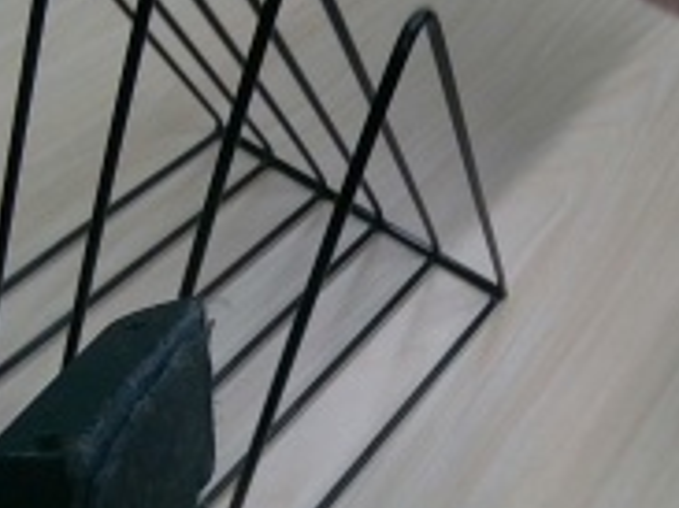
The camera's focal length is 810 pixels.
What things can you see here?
A black wire rack, a pale wood-grain surface and a dark gripper finger.
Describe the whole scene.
A black wire rack with pointed, triangular dividers stands on a pale wood-grain surface. A dark gripper finger reaches in from the lower left, close to the rack. The picture is a bit blurry, and a soft shadow falls on the surface at the upper right.
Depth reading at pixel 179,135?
About 40.0 cm
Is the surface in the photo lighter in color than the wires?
Yes, the surface is lighter than the wires.
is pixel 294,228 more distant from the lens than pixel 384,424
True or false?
True
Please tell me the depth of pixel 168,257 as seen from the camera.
About 35.1 cm
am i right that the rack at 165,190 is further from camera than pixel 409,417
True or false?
True
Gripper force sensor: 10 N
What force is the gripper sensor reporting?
The gripper force sensor reports 10 N.
